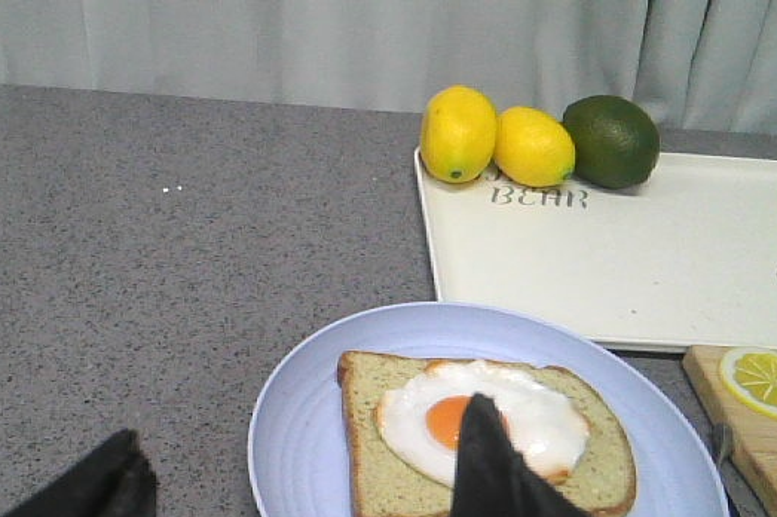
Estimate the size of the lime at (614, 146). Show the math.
Physical size ≈ 7.7 cm
Opposite edges: (602, 95), (625, 186)
Size in the image = √((625 - 602)² + (186 - 95)²) = 94 px
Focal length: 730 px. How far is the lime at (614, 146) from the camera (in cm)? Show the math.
Depth = focal length · physical size / size in the image = 730 · 7.7 / 94 = 59.8 cm
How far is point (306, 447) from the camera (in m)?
0.378
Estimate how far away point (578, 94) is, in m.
0.713
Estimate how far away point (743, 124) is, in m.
0.736
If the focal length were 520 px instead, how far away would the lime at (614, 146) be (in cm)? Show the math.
Depth = focal length · physical size / size in the image = 520 · 7.7 / 94 = 42.6 cm
